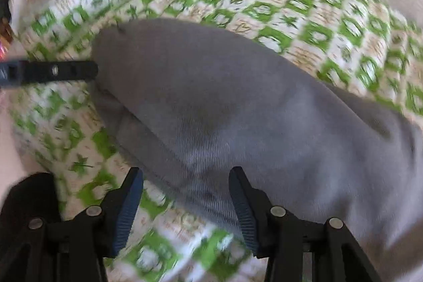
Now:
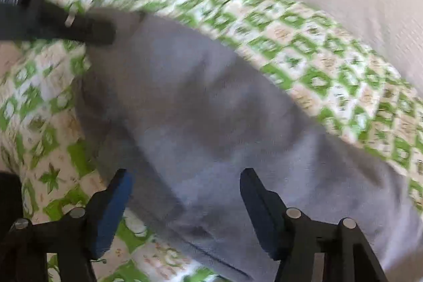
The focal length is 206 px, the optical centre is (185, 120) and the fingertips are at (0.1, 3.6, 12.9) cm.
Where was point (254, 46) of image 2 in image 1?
[250, 12]
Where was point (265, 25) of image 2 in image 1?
out of view
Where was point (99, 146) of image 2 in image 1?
[117, 131]
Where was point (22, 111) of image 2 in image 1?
[48, 114]
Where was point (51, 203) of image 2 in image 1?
[83, 188]
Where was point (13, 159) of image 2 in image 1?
[46, 157]
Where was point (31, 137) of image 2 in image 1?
[59, 135]
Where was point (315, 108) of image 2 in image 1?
[318, 62]
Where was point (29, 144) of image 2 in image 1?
[58, 141]
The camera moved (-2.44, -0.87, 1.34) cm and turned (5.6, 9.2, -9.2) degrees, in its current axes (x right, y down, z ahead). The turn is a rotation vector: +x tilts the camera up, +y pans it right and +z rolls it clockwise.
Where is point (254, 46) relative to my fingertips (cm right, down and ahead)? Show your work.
Match in image 1: (250, 12)
Lens distortion: too large to triangulate
Depth by eye ~ 23.9 cm
Right of the camera ~ 8.7 cm
Down from the camera ~ -9.4 cm
Offset = (right, down, depth) - fingertips = (8.7, -9.4, 23.9) - (0.1, 3.6, 12.9) = (8.6, -13.0, 11.0) cm
Would the fingertips close on that exact spot? no
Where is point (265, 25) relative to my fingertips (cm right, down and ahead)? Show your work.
Match in image 1: out of view, so can't triangulate
Depth by eye ~ 26.2 cm
Right of the camera ~ 11.8 cm
Down from the camera ~ -14.0 cm
Offset = (right, down, depth) - fingertips = (11.8, -14.0, 26.2) - (0.1, 3.6, 12.9) = (11.7, -17.6, 13.3) cm
Would the fingertips close on that exact spot? no
